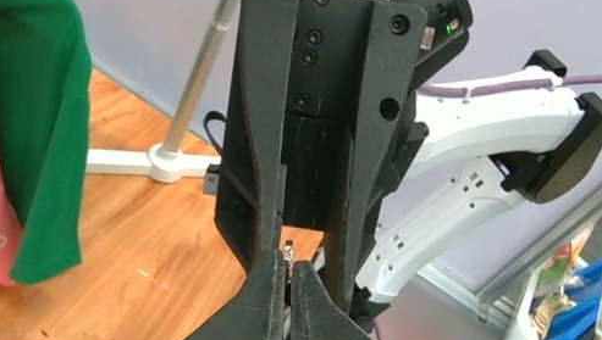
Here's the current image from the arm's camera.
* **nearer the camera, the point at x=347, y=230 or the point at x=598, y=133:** the point at x=347, y=230
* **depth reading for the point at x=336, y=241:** 187 mm
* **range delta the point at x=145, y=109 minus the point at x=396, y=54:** 683 mm
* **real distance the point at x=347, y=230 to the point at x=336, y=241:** 15 mm
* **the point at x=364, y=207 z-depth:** 177 mm
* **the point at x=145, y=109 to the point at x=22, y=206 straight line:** 427 mm
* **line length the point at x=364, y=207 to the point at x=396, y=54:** 62 mm
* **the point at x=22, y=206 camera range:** 478 mm
